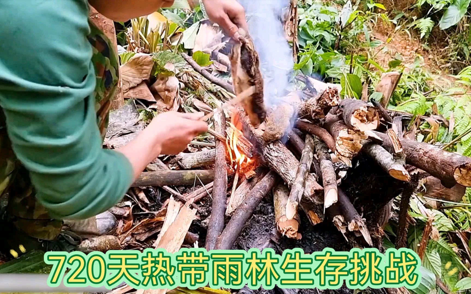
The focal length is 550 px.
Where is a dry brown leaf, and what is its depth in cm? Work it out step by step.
Position in the image: (136, 70)
Opposite edges: (122, 89), (150, 54)
Apparent span = √((150 - 122)² + (89 - 54)²) = 45 px
Physical span ≈ 11.2 cm
Depth = focal length × physical span / apparent span = 550 × 11.2 / 45 = 136.9 cm
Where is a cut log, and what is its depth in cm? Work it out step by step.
Position in the image: (218, 184)
Opposite edges: (213, 248), (221, 109)
Apparent span = √((221 - 213)² + (248 - 109)²) = 139 px
Physical span ≈ 26.9 cm
Depth = focal length × physical span / apparent span = 550 × 26.9 / 139 = 106.4 cm
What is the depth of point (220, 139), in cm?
114.7
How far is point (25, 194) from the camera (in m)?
0.840
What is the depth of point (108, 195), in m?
0.701
